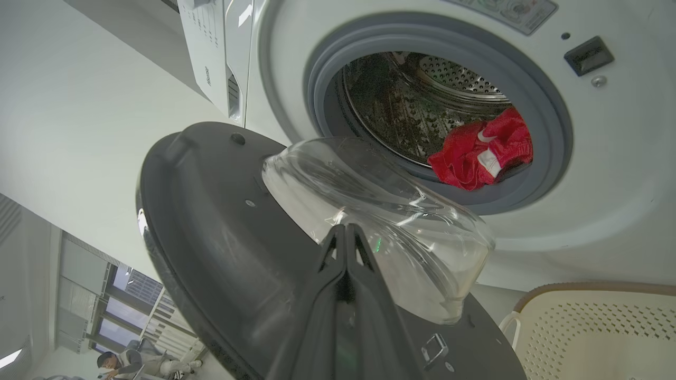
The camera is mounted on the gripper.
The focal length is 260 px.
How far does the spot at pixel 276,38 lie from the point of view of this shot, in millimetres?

approximately 266 mm

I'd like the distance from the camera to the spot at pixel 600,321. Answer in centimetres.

approximately 36.1 cm

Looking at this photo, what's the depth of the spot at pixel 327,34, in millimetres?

approximately 241 mm

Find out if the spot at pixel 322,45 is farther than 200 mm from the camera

yes

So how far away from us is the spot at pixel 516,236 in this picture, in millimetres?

approximately 411 mm

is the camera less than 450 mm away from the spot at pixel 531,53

yes

